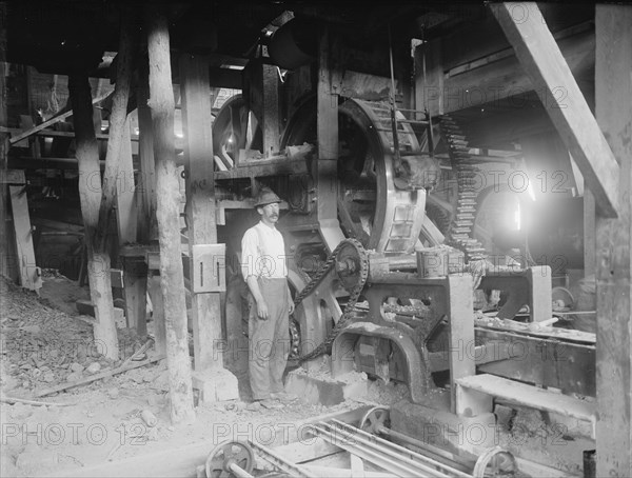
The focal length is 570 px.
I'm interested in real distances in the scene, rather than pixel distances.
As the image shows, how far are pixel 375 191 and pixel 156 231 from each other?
263 centimetres

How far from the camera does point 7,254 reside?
341 inches

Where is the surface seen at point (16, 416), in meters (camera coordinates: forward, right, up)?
(4.68, -2.47, -1.46)

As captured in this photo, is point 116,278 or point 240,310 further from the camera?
point 116,278

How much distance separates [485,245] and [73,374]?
217 inches

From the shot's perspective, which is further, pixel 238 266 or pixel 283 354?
pixel 238 266

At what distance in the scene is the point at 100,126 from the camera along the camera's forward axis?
33.6 feet

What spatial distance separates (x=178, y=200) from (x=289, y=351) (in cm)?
199

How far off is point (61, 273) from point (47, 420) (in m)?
7.10

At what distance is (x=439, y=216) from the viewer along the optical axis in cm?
739

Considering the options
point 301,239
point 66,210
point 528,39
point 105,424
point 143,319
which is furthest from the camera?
point 66,210

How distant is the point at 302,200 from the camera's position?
6051 mm

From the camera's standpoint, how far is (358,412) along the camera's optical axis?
432cm

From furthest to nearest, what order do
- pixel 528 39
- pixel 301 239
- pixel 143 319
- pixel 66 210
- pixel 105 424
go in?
1. pixel 66 210
2. pixel 143 319
3. pixel 301 239
4. pixel 105 424
5. pixel 528 39

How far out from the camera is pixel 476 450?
11.5 ft

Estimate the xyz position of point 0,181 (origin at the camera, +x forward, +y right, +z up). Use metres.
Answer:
(7.75, -4.30, 0.78)

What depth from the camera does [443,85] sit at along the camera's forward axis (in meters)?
6.33

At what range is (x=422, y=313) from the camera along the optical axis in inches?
174

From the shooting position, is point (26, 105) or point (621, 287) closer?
point (621, 287)

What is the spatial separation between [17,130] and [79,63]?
299cm

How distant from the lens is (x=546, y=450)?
11.4 ft

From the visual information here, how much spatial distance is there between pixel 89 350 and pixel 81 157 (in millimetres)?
2327

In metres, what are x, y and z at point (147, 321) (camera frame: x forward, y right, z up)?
(9.68, -2.86, -1.41)
